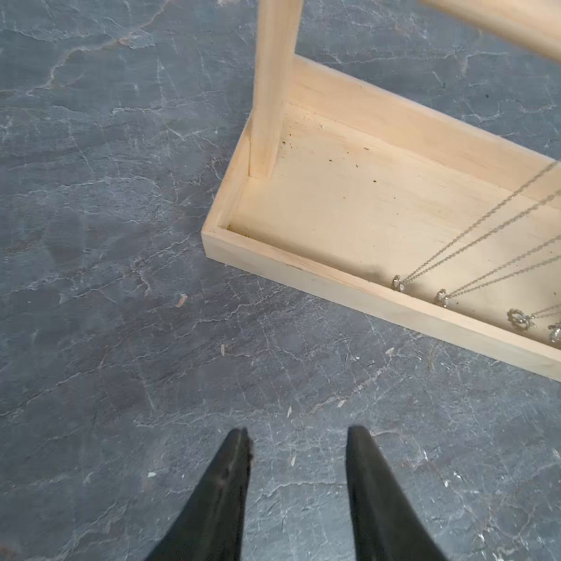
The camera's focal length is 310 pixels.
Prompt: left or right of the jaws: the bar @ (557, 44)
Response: right

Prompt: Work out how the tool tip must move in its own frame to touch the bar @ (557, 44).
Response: right by 9.2 cm / up by 10.5 cm / forward by 6.8 cm

